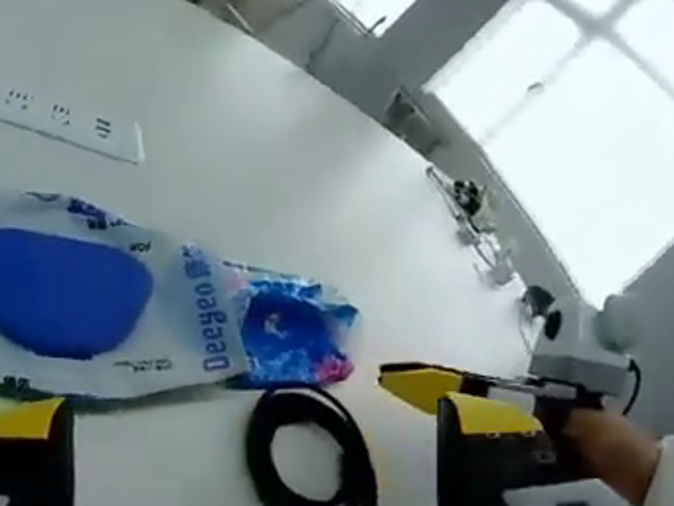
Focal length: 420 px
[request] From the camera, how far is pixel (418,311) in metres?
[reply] Around 0.57 m
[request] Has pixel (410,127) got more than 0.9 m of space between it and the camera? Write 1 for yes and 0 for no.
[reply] 1
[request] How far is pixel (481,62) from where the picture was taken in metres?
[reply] Around 2.40 m
